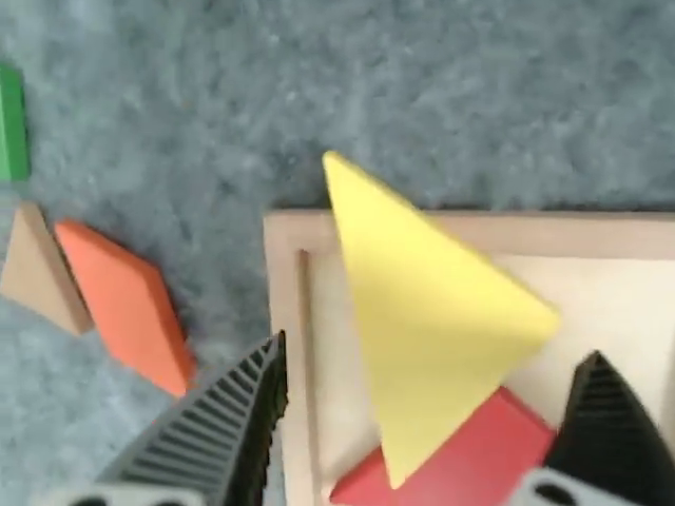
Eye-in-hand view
depth of the surface at (x=276, y=343) (centimeters) ... 11.4
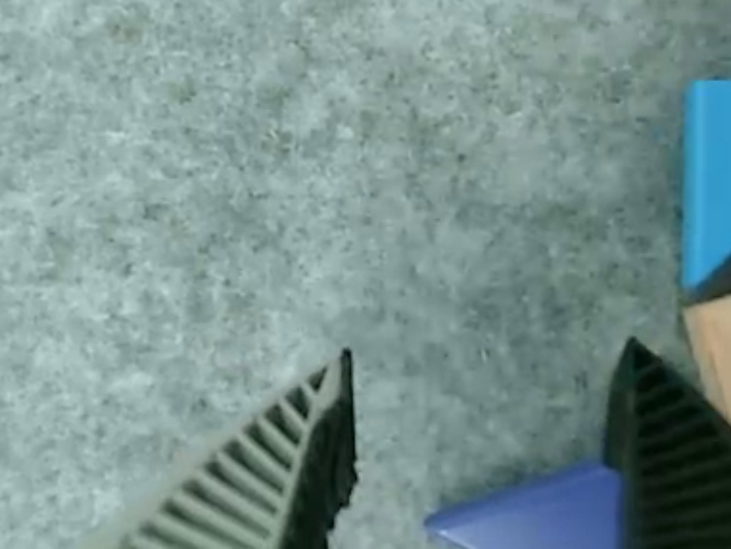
depth of the dark blue triangle at (x=534, y=534) (centimeters) ... 14.3
